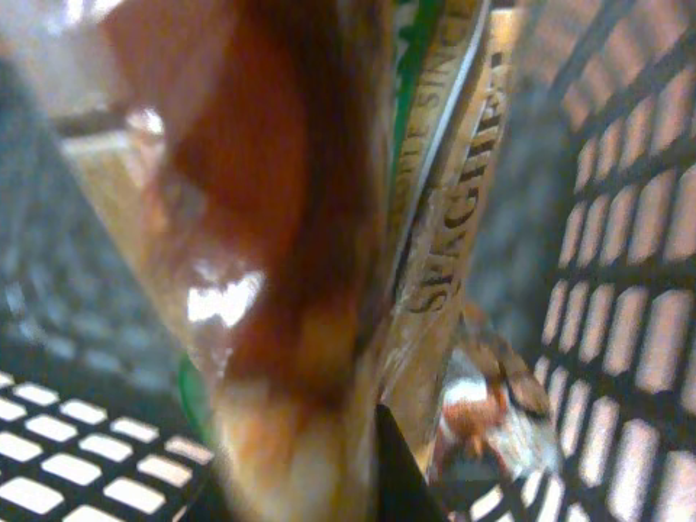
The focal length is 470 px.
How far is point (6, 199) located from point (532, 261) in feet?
1.100

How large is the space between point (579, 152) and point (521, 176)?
2.7 centimetres

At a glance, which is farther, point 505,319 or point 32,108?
point 32,108

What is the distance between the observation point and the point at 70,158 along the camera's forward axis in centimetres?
29.6

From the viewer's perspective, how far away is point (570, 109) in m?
0.226

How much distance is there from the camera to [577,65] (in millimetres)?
208

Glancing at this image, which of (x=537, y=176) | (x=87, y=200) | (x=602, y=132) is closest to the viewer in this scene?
(x=602, y=132)

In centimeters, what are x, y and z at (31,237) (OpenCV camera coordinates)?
(-21.5, -1.6, 30.6)

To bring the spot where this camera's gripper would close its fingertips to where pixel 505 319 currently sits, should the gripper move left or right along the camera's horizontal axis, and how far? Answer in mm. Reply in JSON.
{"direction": "right", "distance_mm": 85}

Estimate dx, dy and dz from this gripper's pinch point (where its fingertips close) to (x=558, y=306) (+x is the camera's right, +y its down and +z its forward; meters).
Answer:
(0.101, -0.014, 0.123)

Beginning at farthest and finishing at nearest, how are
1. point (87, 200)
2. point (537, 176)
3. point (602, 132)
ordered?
point (87, 200), point (537, 176), point (602, 132)

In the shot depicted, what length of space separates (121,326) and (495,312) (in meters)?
0.226

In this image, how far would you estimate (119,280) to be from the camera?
0.958 feet

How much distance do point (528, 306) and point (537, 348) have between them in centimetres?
2.1

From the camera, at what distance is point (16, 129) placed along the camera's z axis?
0.993 feet

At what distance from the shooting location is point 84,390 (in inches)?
11.81

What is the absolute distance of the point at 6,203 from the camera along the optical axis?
308 millimetres

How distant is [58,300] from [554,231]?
0.304m

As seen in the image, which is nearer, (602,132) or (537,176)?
(602,132)

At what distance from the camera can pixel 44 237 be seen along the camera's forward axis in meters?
0.304

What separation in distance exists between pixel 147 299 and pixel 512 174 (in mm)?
224

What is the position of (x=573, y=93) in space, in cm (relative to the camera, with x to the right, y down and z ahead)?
(10.3, -7.7, 21.9)

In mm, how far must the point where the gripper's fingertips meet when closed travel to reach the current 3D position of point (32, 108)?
324

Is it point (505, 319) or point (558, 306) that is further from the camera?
point (505, 319)

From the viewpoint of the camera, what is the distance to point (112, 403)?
295 millimetres

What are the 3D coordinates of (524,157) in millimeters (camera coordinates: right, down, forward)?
(87, -52, 238)
